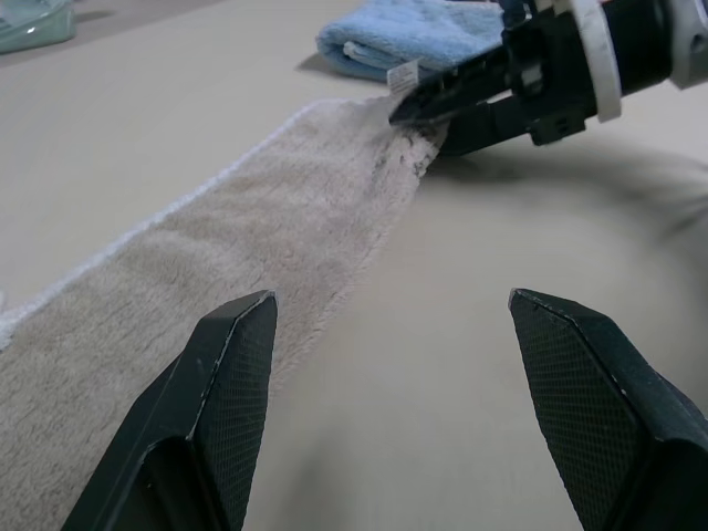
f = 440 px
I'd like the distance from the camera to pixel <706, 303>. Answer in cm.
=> Roughly 19.7 centimetres.
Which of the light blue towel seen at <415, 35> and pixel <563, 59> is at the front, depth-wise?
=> pixel <563, 59>
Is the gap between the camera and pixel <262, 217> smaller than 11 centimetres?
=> nope
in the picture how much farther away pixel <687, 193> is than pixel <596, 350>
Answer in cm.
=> 18.7 centimetres farther.
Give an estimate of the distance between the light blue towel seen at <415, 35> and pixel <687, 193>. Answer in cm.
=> Around 23.7 centimetres.
